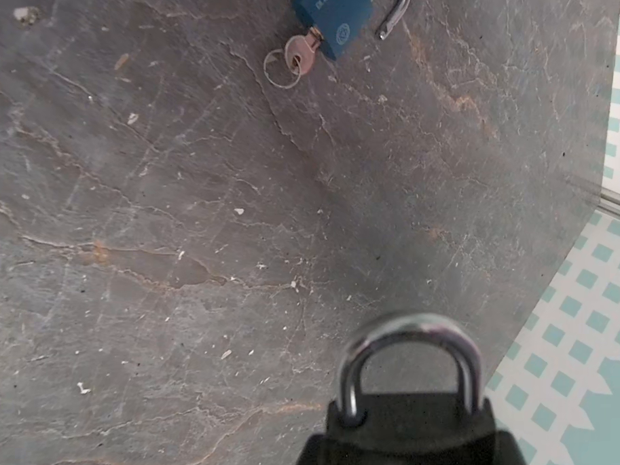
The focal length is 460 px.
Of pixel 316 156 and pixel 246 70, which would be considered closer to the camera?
pixel 246 70

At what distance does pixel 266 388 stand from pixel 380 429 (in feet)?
0.847

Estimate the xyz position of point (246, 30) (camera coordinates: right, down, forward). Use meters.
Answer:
(-0.027, -0.087, 0.215)

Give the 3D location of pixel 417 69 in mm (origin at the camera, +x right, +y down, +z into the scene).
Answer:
(74, -104, 297)

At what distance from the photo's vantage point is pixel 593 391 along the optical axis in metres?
0.672

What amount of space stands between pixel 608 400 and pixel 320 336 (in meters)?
0.578

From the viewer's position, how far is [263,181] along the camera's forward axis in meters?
0.258

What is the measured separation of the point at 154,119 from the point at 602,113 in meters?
0.622

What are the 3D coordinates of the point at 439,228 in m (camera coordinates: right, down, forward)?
(0.121, -0.004, 0.404)

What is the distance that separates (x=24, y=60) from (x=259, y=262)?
0.475ft

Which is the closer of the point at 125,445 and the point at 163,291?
the point at 163,291

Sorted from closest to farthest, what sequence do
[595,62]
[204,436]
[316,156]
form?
[316,156] < [204,436] < [595,62]

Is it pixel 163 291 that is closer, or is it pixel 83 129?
pixel 83 129

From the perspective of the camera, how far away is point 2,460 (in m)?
0.235

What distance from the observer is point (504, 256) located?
53.9 centimetres

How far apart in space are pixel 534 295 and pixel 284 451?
0.505 metres

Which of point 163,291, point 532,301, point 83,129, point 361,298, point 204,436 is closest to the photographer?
point 83,129

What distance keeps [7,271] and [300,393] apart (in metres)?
0.220

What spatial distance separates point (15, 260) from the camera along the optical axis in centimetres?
20.1

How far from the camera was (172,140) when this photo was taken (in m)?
0.217

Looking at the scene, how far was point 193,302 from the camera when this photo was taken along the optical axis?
0.863 feet

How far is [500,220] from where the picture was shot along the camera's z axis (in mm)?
488

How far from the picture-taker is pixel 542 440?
67.5cm
